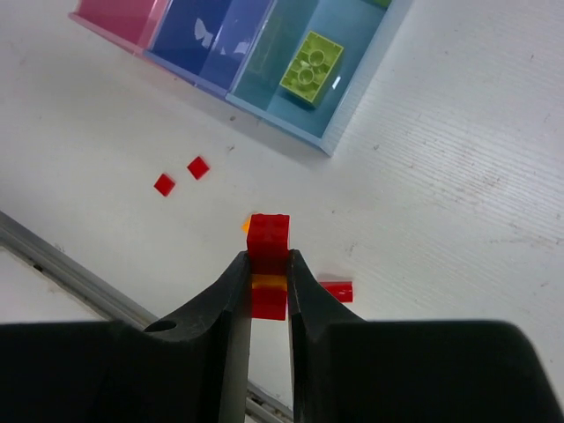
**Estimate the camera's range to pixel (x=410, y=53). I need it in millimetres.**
approximately 278 millimetres

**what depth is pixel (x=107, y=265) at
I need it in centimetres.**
approximately 35.4 centimetres

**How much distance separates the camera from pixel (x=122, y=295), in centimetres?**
approximately 35.2 centimetres

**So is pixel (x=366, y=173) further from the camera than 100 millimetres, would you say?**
yes

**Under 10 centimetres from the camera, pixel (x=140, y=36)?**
no

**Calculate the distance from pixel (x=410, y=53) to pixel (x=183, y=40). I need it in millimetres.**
approximately 183 millimetres

